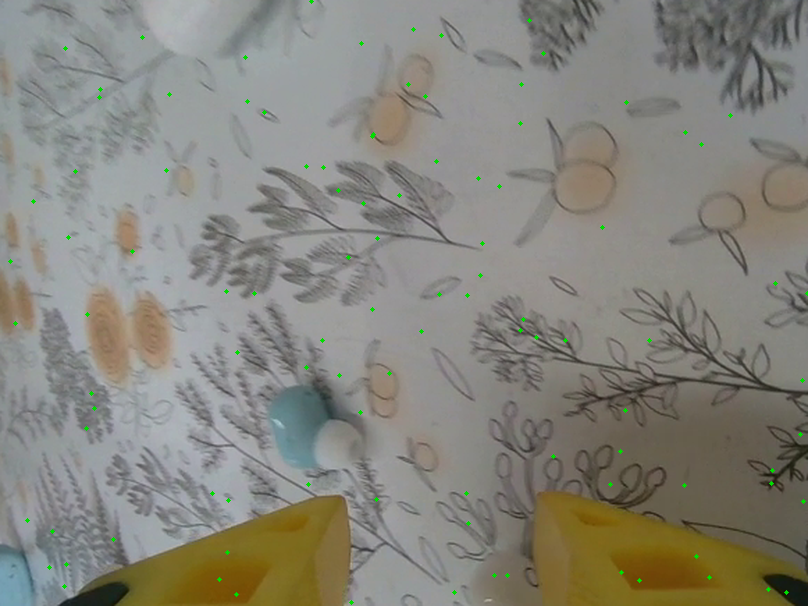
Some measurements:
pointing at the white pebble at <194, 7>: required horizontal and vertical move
0.06 metres to the left / 0.08 metres up
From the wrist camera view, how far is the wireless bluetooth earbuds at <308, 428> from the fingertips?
0.05 metres
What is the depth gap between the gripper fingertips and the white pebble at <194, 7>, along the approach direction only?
0.08 metres
